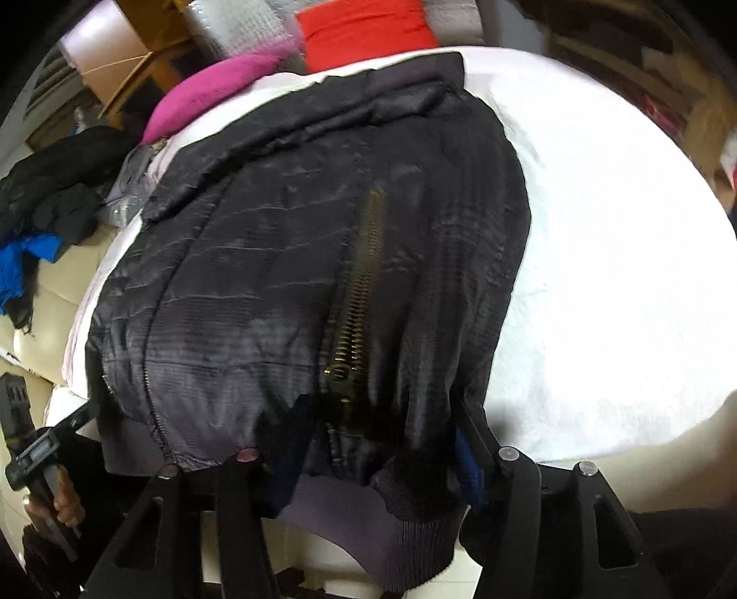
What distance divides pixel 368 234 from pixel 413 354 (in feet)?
0.248

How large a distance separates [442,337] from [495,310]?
0.124ft

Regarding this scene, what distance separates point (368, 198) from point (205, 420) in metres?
0.171

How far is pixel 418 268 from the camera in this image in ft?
0.423

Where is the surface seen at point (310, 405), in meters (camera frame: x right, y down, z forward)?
(-0.024, 0.031, 0.105)

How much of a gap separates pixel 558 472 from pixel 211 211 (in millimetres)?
320

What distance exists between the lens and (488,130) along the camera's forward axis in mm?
158

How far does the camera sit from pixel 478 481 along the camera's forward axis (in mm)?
69

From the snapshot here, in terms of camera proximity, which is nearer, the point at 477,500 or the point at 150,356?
the point at 477,500

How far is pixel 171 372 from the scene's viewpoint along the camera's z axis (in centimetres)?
15.2

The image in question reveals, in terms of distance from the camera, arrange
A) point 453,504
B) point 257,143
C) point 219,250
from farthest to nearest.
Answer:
point 257,143
point 219,250
point 453,504

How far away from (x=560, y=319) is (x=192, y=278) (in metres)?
0.249

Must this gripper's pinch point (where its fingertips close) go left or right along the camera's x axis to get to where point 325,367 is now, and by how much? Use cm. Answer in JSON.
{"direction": "left", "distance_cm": 2.2}

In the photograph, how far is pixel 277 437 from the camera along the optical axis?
8.3cm

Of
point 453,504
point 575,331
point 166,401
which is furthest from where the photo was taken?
point 166,401

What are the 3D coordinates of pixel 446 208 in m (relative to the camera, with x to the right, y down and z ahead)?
(0.037, -0.059, 0.133)

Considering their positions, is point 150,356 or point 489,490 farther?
point 150,356

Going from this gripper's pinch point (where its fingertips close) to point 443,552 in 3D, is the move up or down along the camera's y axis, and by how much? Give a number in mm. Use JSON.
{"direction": "down", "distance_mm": 74}

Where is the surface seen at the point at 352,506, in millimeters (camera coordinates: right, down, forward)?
(-12, 104, 139)

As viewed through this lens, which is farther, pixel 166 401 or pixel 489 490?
pixel 166 401

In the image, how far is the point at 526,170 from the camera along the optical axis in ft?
0.551

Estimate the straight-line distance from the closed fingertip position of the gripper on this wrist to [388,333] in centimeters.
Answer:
3.5

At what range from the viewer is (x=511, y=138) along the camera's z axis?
187mm

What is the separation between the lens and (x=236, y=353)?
0.458ft

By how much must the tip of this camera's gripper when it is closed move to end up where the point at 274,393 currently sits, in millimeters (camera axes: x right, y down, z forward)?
(-50, -3, 2)

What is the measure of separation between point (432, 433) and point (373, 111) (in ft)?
0.825

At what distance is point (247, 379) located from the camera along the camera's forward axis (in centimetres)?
13.5
